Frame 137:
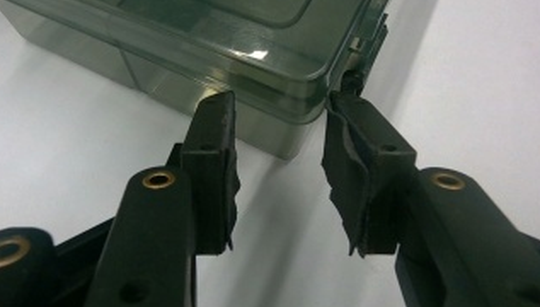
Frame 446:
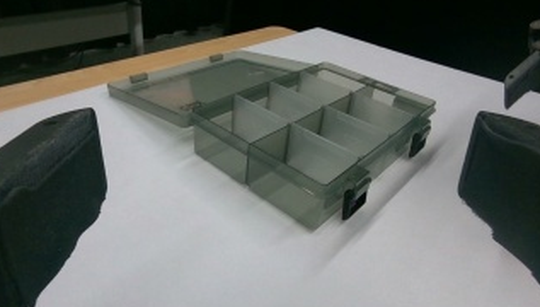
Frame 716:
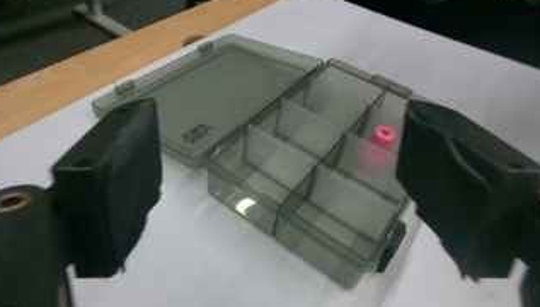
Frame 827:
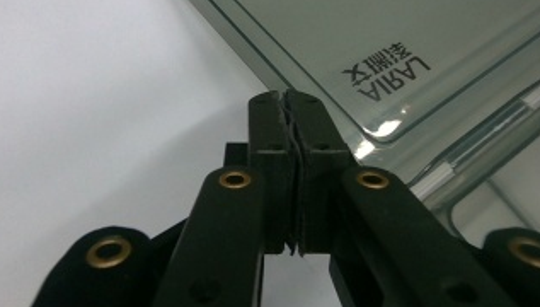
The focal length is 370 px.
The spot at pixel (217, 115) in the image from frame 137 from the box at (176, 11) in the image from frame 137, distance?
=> distance from the spot at pixel (217, 115) in the image from frame 137 to the box at (176, 11) in the image from frame 137 is roughly 3.6 centimeters
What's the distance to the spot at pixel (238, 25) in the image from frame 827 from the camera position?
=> The spot at pixel (238, 25) in the image from frame 827 lies at roughly 12.7 centimeters from the camera.
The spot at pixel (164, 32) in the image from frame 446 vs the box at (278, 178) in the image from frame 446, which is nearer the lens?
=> Of the spot at pixel (164, 32) in the image from frame 446 and the box at (278, 178) in the image from frame 446, the one in front from the camera's view is the box at (278, 178) in the image from frame 446.
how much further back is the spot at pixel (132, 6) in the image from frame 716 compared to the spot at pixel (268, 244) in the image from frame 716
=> Compared with the spot at pixel (268, 244) in the image from frame 716, the spot at pixel (132, 6) in the image from frame 716 is farther from the lens by 162.9 centimeters.
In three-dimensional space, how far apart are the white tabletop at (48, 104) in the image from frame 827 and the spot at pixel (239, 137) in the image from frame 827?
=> From the white tabletop at (48, 104) in the image from frame 827 to the spot at pixel (239, 137) in the image from frame 827 it is 6.5 centimeters.
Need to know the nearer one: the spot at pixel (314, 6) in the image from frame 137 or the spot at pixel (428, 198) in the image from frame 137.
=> Depth-wise, of the spot at pixel (314, 6) in the image from frame 137 and the spot at pixel (428, 198) in the image from frame 137, the nearer is the spot at pixel (428, 198) in the image from frame 137.
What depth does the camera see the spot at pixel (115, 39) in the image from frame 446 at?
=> Along the camera's viewing axis, the spot at pixel (115, 39) in the image from frame 446 is 212.5 centimeters out.
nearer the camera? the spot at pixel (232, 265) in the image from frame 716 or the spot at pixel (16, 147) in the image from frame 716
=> Looking at the spot at pixel (232, 265) in the image from frame 716 and the spot at pixel (16, 147) in the image from frame 716, what sits nearer the lens is the spot at pixel (232, 265) in the image from frame 716.
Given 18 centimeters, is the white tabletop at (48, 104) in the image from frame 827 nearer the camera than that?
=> yes
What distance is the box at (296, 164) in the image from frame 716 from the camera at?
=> The range from the camera to the box at (296, 164) in the image from frame 716 is 28.0 centimeters.
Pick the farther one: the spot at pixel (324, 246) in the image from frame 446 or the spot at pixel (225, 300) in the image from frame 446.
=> Out of the spot at pixel (324, 246) in the image from frame 446 and the spot at pixel (225, 300) in the image from frame 446, the one further from the camera is the spot at pixel (324, 246) in the image from frame 446.
